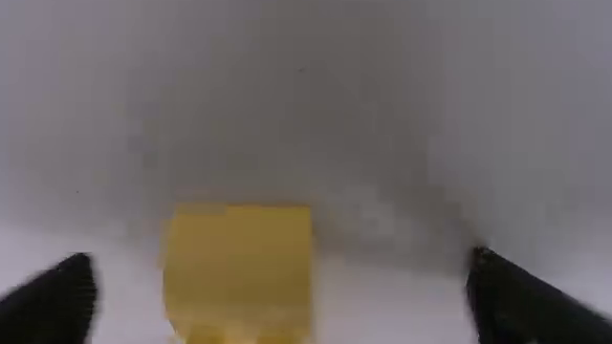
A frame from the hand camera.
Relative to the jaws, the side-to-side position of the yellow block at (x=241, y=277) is 8 mm to the left.
